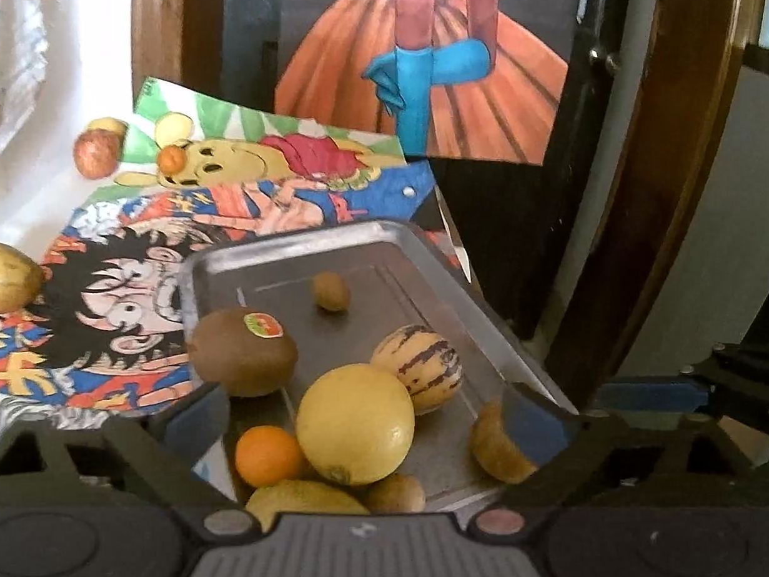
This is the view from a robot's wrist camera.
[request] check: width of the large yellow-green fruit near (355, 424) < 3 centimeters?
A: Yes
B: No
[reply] B
